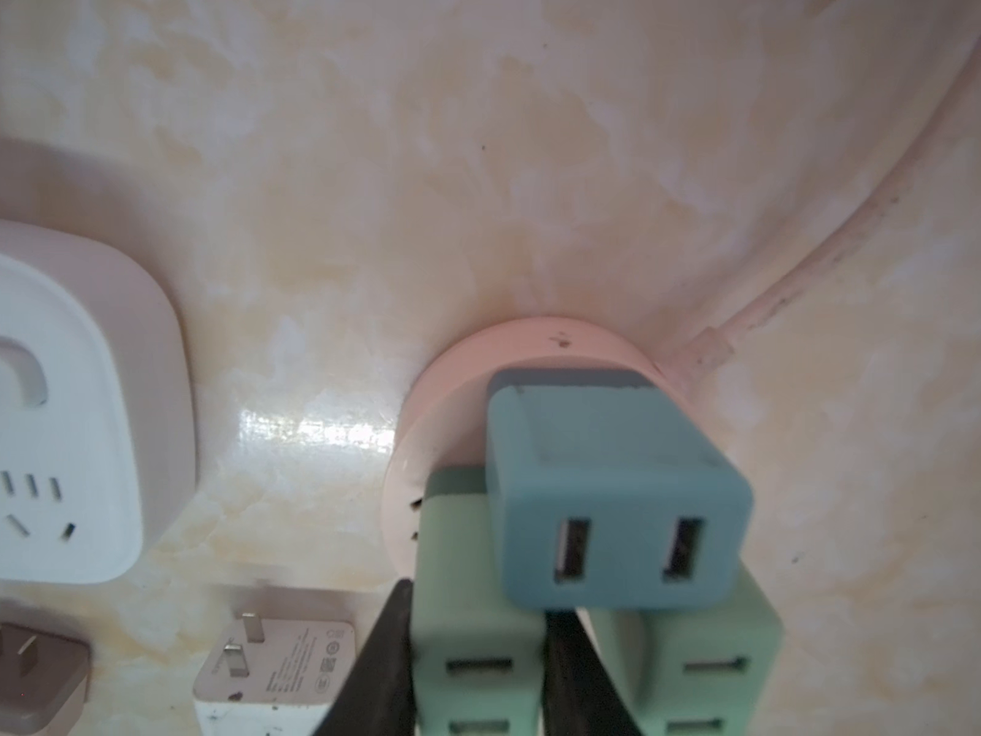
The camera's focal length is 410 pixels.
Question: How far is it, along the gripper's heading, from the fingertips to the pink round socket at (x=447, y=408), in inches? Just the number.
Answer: 1.2

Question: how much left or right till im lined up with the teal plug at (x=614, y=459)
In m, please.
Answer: 0.023 to the right

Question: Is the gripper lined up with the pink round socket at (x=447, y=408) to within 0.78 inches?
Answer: No.

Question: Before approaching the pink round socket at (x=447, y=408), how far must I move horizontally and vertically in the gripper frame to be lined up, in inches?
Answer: 0.3 to the left, then 1.2 up

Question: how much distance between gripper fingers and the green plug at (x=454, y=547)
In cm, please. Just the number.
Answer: 1.7

